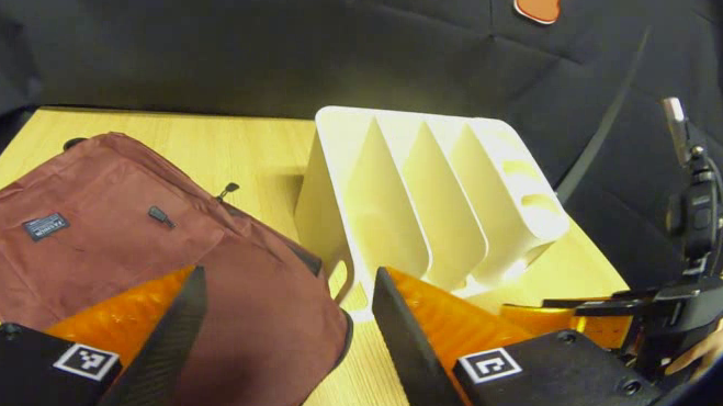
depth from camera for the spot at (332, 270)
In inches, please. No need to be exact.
15in
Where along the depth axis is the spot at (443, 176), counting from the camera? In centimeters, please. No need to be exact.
46cm
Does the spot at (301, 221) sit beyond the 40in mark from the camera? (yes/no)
no
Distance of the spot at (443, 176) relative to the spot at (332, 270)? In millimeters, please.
204mm
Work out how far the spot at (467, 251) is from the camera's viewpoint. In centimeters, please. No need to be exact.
41cm
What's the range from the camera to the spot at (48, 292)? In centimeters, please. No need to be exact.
22cm
